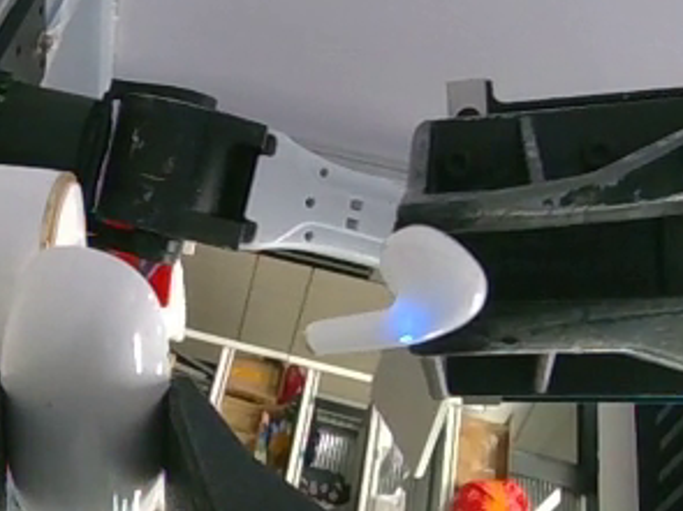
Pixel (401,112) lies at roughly 89.9 centimeters from the camera.
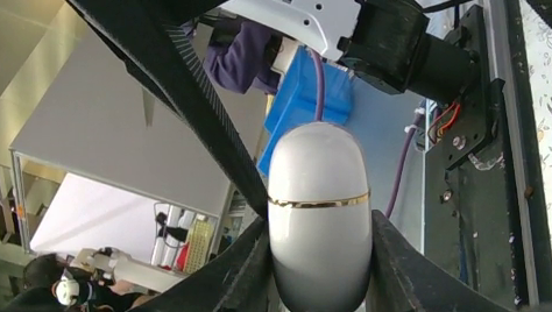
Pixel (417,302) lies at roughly 7.4 centimeters from the camera.
